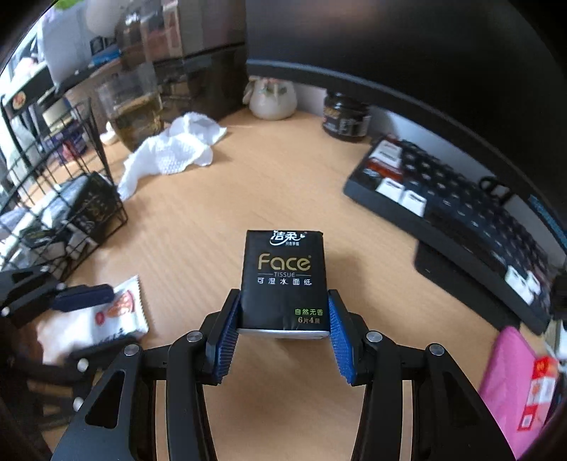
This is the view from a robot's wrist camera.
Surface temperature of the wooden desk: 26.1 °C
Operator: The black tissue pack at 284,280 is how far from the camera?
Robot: ~11.1 cm
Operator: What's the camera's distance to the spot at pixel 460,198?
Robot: ~16.3 cm
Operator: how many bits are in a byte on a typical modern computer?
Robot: 8 bits
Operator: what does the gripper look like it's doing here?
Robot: It seems to be picking up or placing a small tissue pack on the desk.
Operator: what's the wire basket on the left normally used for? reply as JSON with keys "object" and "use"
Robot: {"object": "wire basket", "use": "holding and organizing small items"}
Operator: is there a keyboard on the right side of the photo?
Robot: Yes, a black keyboard is on the right.
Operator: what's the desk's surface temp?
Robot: 26.1 °C
